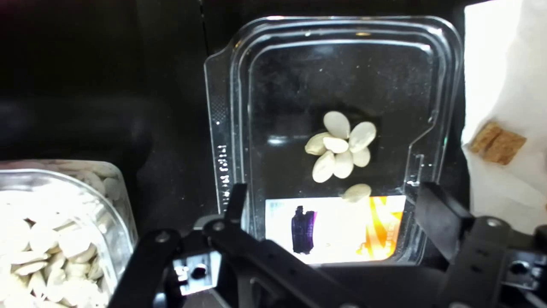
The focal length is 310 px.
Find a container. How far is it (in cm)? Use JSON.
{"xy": [371, 67], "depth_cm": 17.4}
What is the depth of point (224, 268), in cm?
11.6
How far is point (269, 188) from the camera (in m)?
0.198
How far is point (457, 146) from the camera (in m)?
0.196
